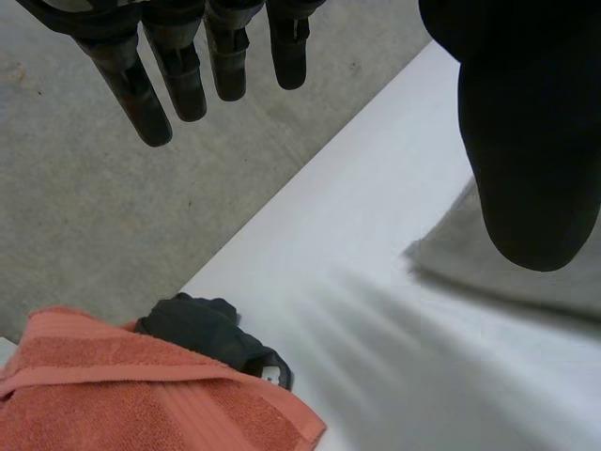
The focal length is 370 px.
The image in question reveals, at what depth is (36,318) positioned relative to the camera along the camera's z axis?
1.146 ft

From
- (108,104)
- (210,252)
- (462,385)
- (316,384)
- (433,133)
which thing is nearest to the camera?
(462,385)

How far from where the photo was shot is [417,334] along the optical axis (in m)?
0.255

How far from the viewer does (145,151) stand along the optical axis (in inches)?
24.53

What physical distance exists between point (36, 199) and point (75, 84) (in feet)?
0.630

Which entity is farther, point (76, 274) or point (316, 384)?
point (76, 274)

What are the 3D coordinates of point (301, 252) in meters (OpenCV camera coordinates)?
(0.000, 0.029, 0.458)

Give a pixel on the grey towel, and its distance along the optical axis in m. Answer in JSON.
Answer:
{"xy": [460, 254], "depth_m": 0.282}

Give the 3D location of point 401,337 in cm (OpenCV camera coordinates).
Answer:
(7.1, 7.8, 26.3)

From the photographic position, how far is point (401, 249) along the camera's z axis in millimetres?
332

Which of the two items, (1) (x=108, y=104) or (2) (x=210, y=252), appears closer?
(1) (x=108, y=104)

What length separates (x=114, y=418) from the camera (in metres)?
0.258

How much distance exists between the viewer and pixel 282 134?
0.706 meters

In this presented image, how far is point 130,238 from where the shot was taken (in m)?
0.641

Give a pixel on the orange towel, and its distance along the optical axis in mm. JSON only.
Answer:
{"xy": [141, 395], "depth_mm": 272}

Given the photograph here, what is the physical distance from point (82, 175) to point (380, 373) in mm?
566

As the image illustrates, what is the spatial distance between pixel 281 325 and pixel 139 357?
5.24 inches

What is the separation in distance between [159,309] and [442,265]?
0.283m

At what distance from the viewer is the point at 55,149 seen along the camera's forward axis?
0.575 metres
